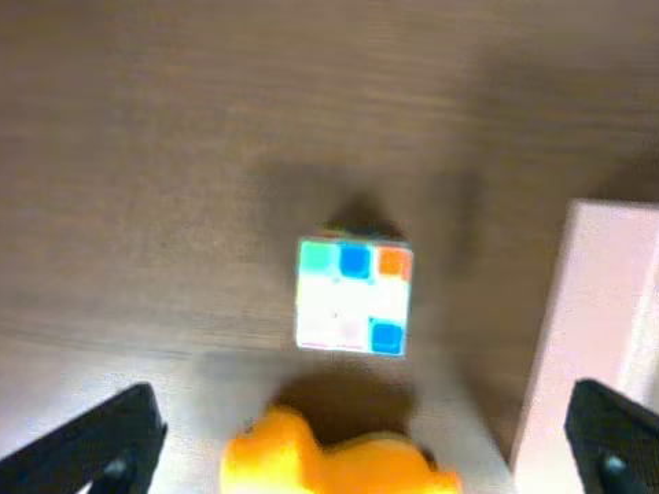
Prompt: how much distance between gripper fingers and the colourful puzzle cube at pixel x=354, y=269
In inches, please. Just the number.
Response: 5.1

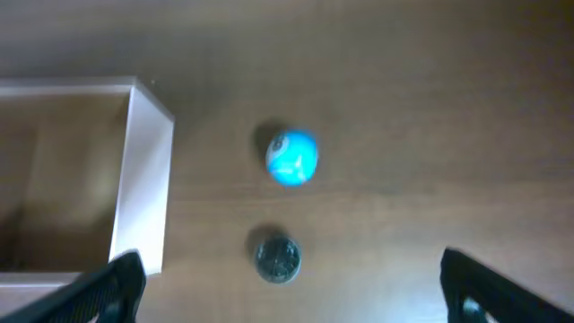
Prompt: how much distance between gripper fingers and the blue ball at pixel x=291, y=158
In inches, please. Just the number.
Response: 8.7

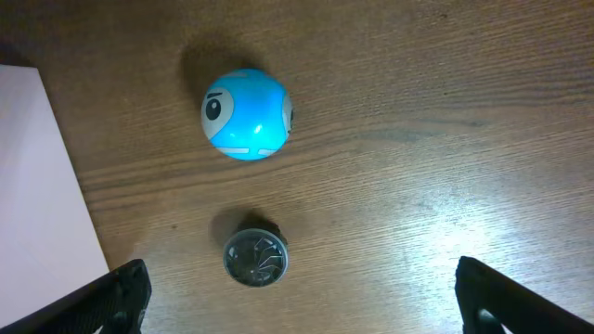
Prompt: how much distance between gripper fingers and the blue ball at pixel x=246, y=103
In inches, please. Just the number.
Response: 4.4

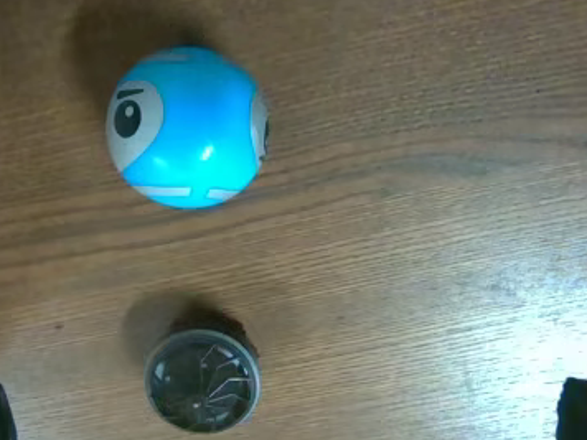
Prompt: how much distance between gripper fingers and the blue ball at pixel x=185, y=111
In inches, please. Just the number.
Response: 4.4

